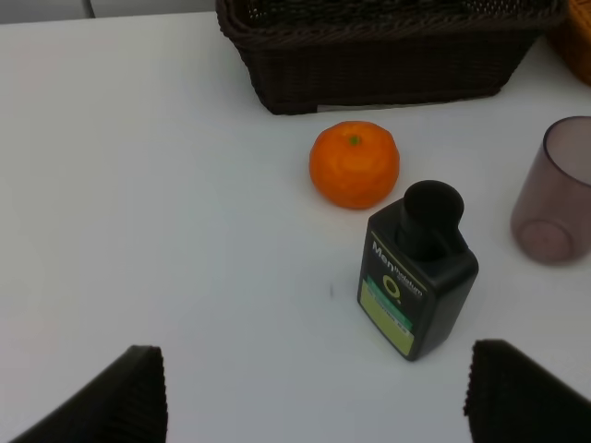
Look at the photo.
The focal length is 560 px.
How far does the hand need to go straight ahead to be even with the black pump bottle? Give it in centimetres. Tell me briefly. -> Approximately 17.7 centimeters.
For alignment with the black pump bottle, would you move the gripper left or right? Tell me briefly. -> I'm going with right.
